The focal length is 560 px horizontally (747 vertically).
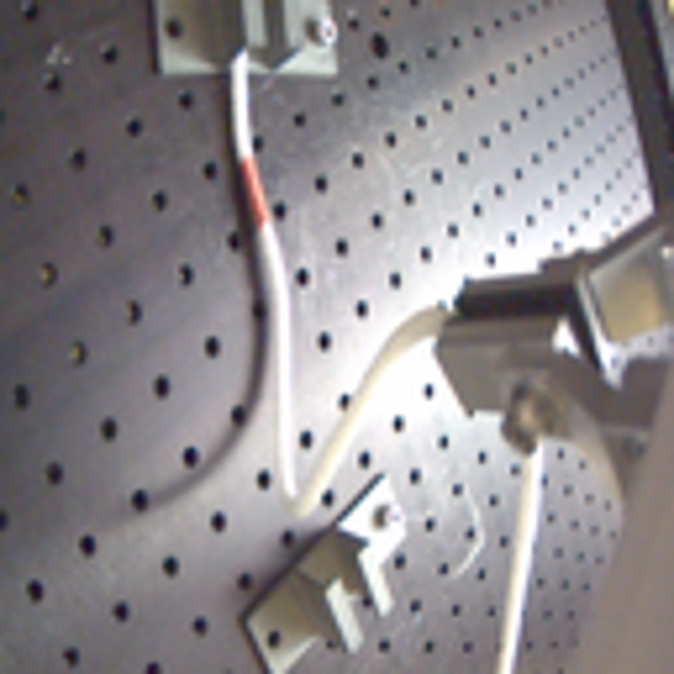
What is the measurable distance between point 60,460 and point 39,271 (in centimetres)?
5.3

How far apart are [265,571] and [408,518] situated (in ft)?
0.281

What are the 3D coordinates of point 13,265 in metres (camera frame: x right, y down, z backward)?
(-0.119, -0.020, -0.176)

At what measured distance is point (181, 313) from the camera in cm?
21.6

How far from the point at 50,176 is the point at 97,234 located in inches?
0.99

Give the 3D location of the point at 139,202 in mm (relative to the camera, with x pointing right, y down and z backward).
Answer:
(-79, -41, -204)

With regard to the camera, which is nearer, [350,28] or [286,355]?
[286,355]

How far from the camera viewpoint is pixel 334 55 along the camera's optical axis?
10.14 inches

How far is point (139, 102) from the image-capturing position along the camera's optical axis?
20.3cm

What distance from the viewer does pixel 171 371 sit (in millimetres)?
213

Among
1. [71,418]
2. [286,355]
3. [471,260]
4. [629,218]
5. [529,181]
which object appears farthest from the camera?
[629,218]

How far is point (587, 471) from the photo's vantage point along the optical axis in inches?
15.78

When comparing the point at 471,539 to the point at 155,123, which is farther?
the point at 471,539

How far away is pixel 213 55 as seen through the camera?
0.219m

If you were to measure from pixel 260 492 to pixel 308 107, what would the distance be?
0.439 ft

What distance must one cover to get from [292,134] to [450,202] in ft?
0.342

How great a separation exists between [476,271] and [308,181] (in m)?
0.120

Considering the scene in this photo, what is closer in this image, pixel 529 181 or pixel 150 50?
pixel 150 50

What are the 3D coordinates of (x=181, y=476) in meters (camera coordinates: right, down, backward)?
(-0.065, 0.041, -0.216)

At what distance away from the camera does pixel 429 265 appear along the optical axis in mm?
296

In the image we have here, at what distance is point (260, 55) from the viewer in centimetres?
23.1

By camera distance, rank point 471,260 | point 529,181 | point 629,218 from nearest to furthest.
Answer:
point 471,260
point 529,181
point 629,218

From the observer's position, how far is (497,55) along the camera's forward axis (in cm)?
33.4
